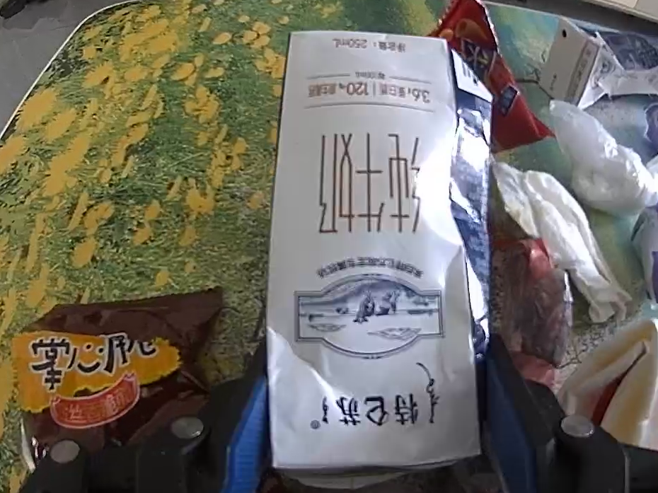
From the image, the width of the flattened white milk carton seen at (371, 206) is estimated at 5.0 centimetres.
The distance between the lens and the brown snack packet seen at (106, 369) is 10.3 centimetres.
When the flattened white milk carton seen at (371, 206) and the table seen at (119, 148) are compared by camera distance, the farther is the table.
